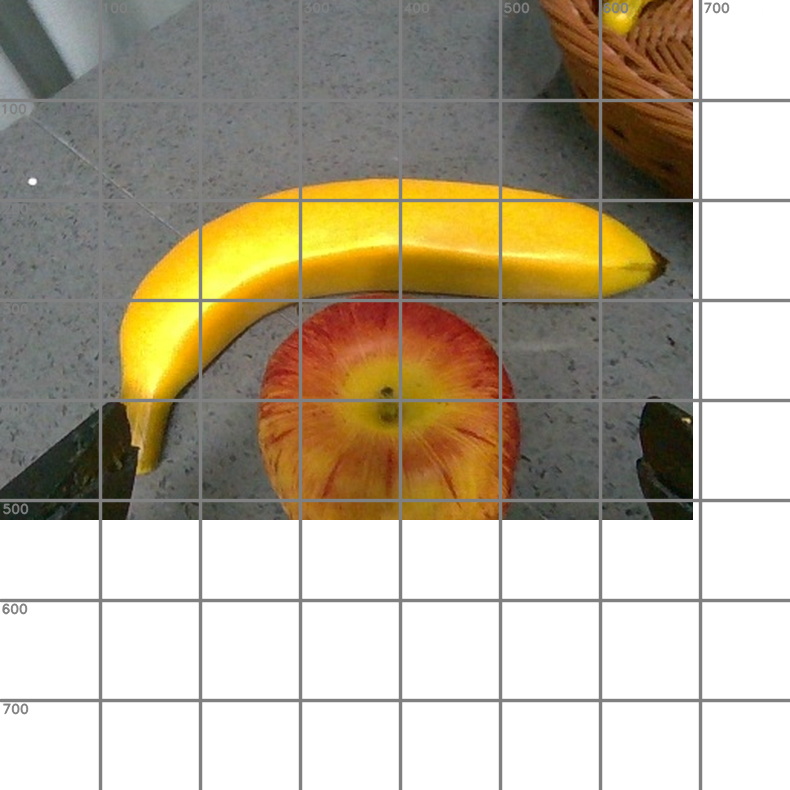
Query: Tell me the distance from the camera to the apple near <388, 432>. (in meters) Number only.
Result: 0.139
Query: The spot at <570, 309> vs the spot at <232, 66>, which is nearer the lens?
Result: spot at <570, 309>
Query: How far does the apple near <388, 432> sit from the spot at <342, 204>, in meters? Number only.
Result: 0.097
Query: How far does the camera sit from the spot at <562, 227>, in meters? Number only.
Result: 0.206
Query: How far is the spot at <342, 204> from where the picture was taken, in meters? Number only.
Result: 0.216
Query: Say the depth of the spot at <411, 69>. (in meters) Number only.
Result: 0.316
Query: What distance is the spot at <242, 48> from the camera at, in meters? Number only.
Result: 0.346
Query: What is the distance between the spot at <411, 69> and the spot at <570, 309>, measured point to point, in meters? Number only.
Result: 0.155
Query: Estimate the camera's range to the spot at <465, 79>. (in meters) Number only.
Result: 0.306
